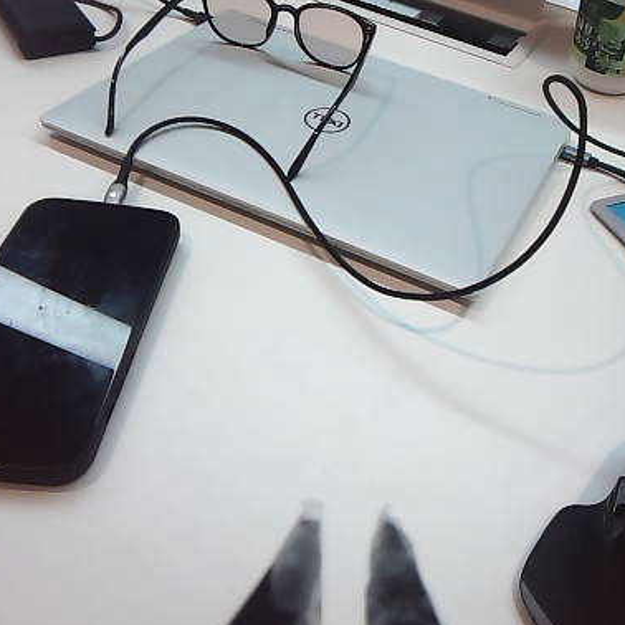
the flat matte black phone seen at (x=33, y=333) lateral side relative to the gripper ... left
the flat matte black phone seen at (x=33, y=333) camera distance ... 34.3 cm
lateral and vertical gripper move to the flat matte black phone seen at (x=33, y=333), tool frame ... left: 16.8 cm and down: 13.6 cm
